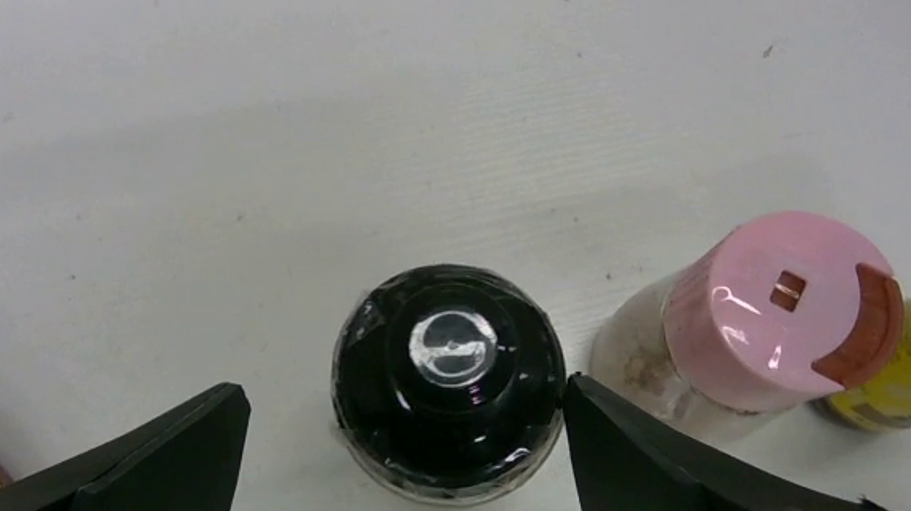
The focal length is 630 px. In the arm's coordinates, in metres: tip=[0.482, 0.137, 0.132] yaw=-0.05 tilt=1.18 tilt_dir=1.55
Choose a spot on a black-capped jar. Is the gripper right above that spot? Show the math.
Black-capped jar: at (448, 362)
Where the gripper would land: (403, 394)
Error right in the picture ≈ 0.011 m
Error up in the picture ≈ 0.003 m
Picture right, in the arm's axes = (cos(yaw), sin(yaw)) = (cos(-0.05), sin(-0.05)) = (0.999, -0.050)
Picture up, in the arm's axes = (-sin(yaw), cos(yaw)) = (0.050, 0.999)
Move = error right * picture right + error up * picture up = 0.011 * (0.999, -0.050) + 0.003 * (0.050, 0.999) = (0.011, 0.002) m
Goal = tip + move = (0.482, 0.137) + (0.011, 0.002) = (0.493, 0.139) m
Length of the move = sqrt(0.011^2 + 0.002^2) = 0.011 m
Lined up (within 0.02 m)? 0.011 < 0.02, so yes
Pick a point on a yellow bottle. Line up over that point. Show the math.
Yellow bottle: at (897, 399)
Where the gripper would land: (403, 394)
Error right in the picture ≈ 0.153 m
Error up in the picture ≈ 0.006 m
Picture right, in the arm's axes = (cos(yaw), sin(yaw)) = (cos(-0.05), sin(-0.05)) = (0.999, -0.050)
Picture up, in the arm's axes = (-sin(yaw), cos(yaw)) = (0.050, 0.999)
Move = error right * picture right + error up * picture up = 0.153 * (0.999, -0.050) + 0.006 * (0.050, 0.999) = (0.153, -0.002) m
Goal = tip + move = (0.482, 0.137) + (0.153, -0.002) = (0.635, 0.135) m
Length of the move = sqrt(0.153^2 + (-0.002)^2) = 0.153 m
Lined up before moving (within 0.02 m)? 0.153 >= 0.02, so no
